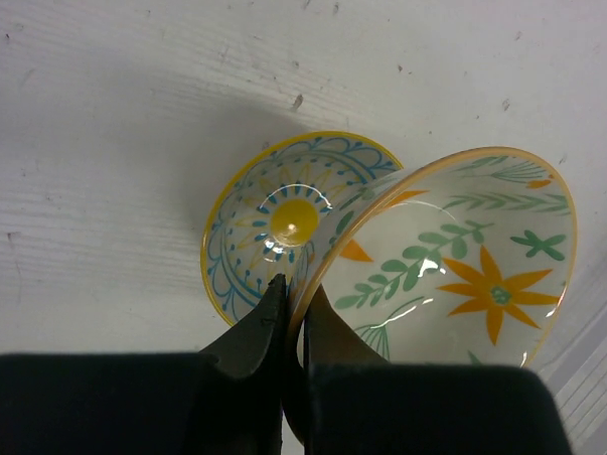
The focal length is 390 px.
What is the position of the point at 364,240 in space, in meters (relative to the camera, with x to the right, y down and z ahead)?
(0.026, 0.005, 0.163)

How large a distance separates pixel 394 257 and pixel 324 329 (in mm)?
85

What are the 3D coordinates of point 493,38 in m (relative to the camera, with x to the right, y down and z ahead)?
(0.130, -0.129, 0.263)

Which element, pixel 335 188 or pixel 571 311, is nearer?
pixel 335 188

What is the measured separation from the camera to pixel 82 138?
198 mm

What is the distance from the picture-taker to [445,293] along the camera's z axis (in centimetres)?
17.5

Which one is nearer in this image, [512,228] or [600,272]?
[512,228]

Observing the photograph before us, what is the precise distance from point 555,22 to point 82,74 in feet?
1.013

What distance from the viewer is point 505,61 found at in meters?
0.272

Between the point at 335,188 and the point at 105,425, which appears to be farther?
the point at 335,188

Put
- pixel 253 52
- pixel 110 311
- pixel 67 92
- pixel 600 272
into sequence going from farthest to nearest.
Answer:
1. pixel 600 272
2. pixel 110 311
3. pixel 253 52
4. pixel 67 92

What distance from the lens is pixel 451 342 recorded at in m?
0.172

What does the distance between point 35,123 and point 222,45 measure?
9.8 centimetres

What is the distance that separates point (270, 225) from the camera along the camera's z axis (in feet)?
0.780

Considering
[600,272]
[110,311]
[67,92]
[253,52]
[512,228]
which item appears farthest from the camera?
[600,272]

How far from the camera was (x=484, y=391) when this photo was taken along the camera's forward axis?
0.106 ft

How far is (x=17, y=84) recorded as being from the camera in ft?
0.599

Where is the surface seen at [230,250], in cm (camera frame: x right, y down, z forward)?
(-4.0, 1.2, 21.6)

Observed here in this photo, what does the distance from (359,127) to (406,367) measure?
0.230m

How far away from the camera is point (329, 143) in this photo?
0.629 feet

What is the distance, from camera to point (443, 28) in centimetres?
24.7

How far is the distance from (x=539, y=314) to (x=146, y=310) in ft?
0.695

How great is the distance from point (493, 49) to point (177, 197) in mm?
232
